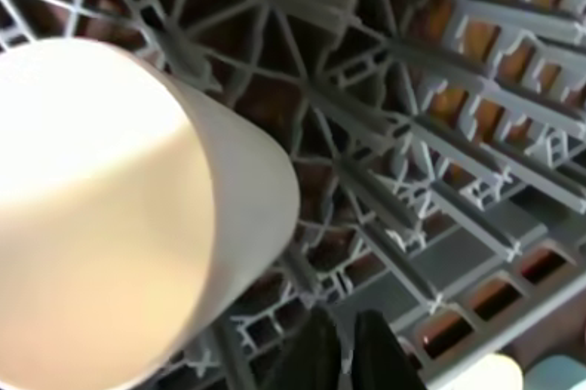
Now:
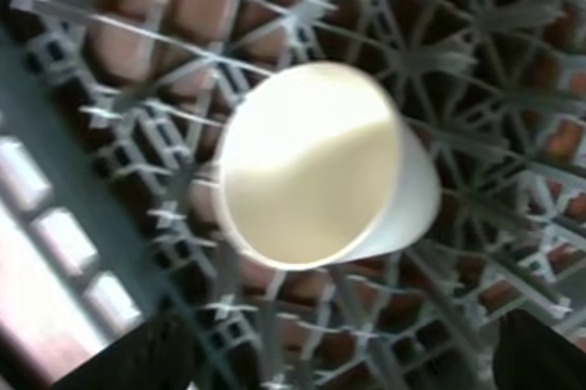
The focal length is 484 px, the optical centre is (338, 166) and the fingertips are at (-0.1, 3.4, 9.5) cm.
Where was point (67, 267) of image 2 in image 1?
out of view
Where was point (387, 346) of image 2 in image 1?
[242, 329]
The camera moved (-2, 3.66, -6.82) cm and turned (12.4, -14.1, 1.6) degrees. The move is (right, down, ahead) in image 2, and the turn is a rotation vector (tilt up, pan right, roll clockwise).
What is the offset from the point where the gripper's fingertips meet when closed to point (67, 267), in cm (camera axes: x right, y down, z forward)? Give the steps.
In image 1: out of view, so can't triangulate
Depth ≈ 22.9 cm
Right of the camera ≈ -13.0 cm
Down from the camera ≈ 4.8 cm
From the fingertips = (right, down, depth) - fingertips = (-13.0, 4.8, 22.9) - (-0.1, 3.4, 9.5) = (-12.9, 1.4, 13.4) cm
Between the fingers? no
